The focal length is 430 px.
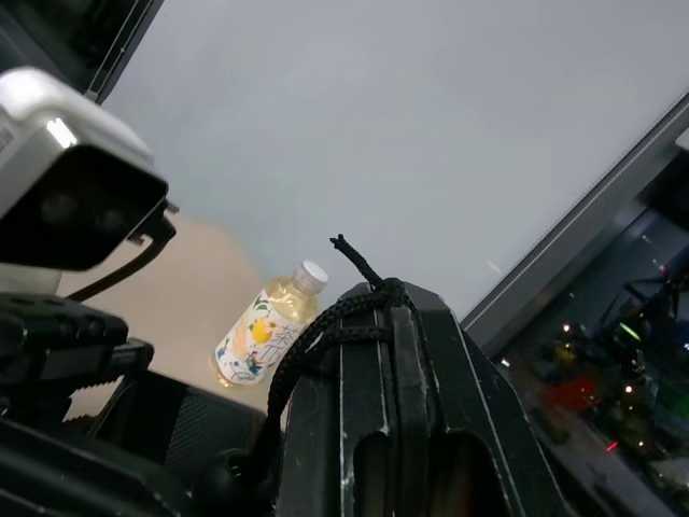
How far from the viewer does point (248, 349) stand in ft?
1.531

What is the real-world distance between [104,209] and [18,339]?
42 mm

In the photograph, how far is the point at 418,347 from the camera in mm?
70

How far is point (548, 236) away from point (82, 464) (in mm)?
619

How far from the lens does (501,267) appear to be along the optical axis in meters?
0.646

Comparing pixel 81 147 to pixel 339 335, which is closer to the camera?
pixel 339 335

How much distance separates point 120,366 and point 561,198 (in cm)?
62.0

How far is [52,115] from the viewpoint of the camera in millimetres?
108

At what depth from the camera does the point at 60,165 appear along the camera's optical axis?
10.7cm

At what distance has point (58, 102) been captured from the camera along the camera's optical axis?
0.111 meters

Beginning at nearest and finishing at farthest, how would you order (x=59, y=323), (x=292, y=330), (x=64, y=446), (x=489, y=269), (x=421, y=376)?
(x=421, y=376) < (x=64, y=446) < (x=59, y=323) < (x=292, y=330) < (x=489, y=269)

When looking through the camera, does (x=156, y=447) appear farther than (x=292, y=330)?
No

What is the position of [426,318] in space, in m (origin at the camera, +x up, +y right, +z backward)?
(-0.011, 0.016, -0.075)

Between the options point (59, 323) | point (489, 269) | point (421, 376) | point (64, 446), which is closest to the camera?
point (421, 376)

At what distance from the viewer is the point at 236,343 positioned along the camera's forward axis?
0.479m

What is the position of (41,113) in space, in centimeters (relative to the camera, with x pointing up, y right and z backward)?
(3.7, -7.6, -10.7)

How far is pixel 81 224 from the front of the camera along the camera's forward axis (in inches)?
4.87

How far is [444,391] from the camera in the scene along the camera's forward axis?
0.203 feet

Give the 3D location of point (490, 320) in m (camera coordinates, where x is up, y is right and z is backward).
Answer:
(-0.091, 0.220, -0.614)

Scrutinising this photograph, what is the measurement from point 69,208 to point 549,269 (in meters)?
0.589

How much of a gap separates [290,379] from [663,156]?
64.1 cm

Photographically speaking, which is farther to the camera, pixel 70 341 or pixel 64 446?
pixel 70 341
